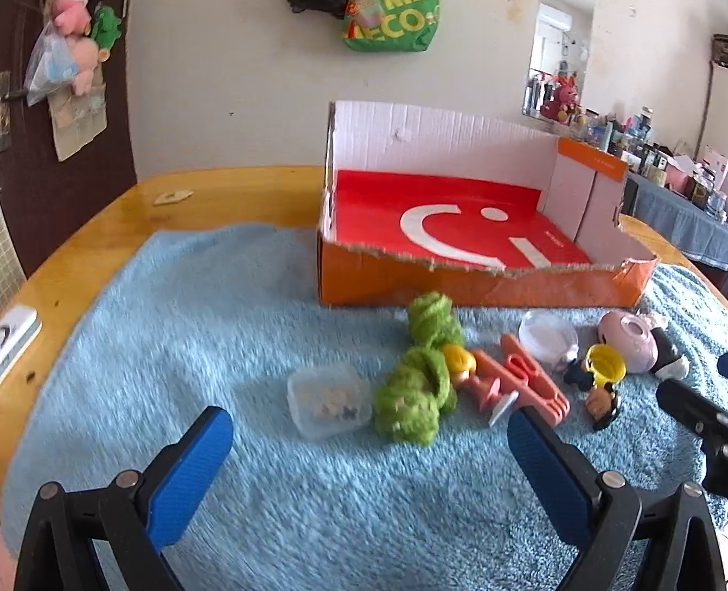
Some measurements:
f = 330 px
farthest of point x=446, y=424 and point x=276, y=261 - Point x=276, y=261.
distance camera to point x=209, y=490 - 0.103 meters.
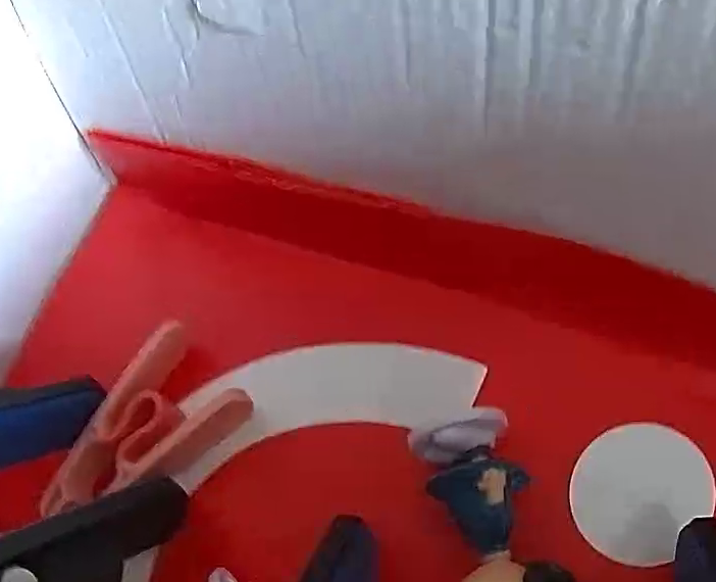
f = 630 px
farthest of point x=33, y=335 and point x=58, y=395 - Point x=33, y=335.
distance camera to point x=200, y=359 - 0.165 meters.
